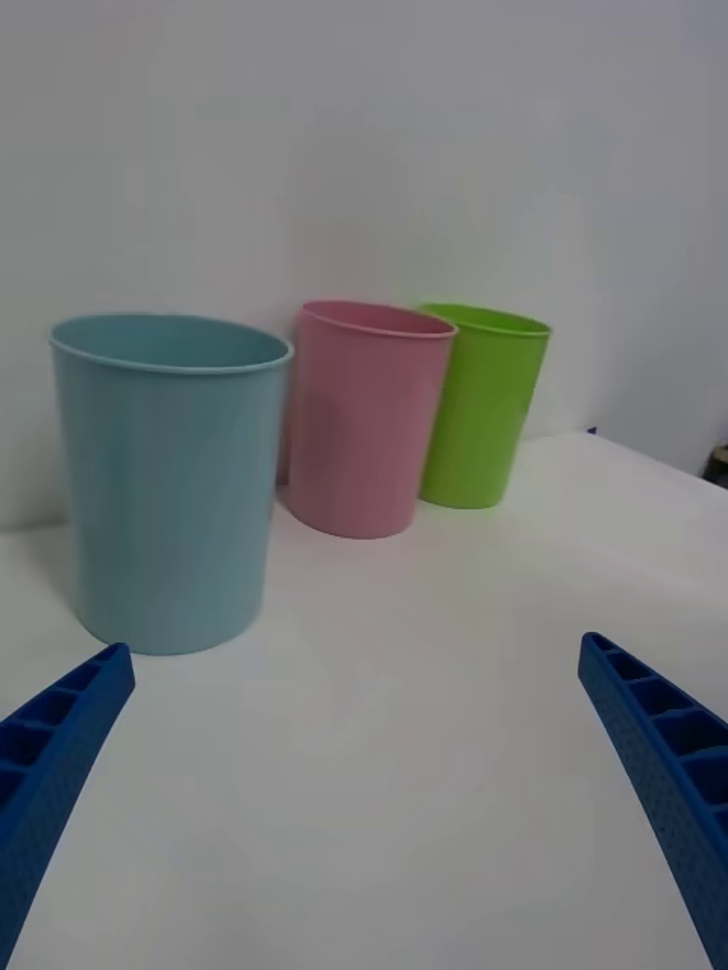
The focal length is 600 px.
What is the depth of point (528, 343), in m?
0.634
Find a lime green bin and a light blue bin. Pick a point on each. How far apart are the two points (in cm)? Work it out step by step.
Lime green bin: pixel (483, 400), depth: about 65.9 cm
Light blue bin: pixel (167, 478), depth: about 37.4 cm
Gap in the image plane: about 27.1 cm
Depth gap = 65.9 - 37.4 = 28.5 cm
Straight-line distance = sqrt(gap in the image plane^2 + depth gap^2) = sqrt(27.1^2 + 28.5^2) = 39.3 cm
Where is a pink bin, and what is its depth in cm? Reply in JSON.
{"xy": [364, 417], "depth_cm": 56.8}
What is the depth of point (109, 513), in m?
0.389
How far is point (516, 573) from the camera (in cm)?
60.3
